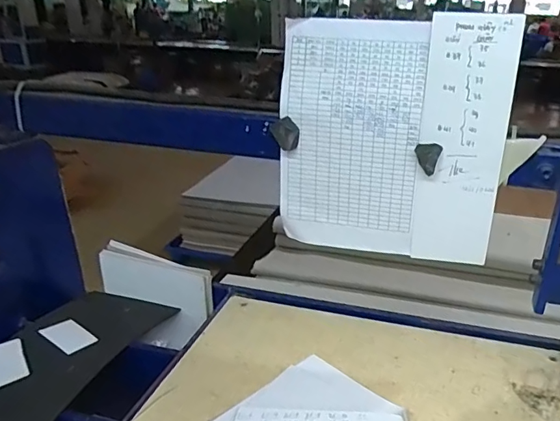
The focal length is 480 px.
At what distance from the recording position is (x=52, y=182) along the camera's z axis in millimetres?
875

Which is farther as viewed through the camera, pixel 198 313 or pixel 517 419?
pixel 198 313

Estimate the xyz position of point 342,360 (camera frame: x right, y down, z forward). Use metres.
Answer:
(0.088, 0.206, 0.646)

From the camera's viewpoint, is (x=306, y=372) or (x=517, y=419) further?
(x=306, y=372)

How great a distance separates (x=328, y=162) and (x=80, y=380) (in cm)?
42.9

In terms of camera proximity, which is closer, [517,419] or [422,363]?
[517,419]

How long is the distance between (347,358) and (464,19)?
0.45 metres

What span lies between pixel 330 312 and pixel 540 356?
0.32 meters

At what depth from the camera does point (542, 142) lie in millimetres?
533

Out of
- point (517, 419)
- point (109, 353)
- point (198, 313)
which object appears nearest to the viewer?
point (517, 419)

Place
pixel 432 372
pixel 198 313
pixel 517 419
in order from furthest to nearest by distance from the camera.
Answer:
pixel 198 313
pixel 432 372
pixel 517 419

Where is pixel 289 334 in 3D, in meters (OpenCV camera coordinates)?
(0.017, 0.183, 0.704)

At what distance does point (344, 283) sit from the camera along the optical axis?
5.472 ft

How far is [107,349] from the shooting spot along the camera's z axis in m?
0.71

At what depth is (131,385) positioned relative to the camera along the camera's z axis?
2.236 feet

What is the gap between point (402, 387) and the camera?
59.4cm

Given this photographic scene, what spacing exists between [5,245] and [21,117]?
0.20m

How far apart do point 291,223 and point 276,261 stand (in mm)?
1055

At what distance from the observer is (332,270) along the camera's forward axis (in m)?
1.71

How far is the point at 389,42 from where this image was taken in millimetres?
578

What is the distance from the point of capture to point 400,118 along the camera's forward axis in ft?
1.92

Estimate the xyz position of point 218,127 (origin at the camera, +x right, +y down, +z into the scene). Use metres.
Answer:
(-0.081, -0.116, 0.707)

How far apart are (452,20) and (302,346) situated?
46.1 cm
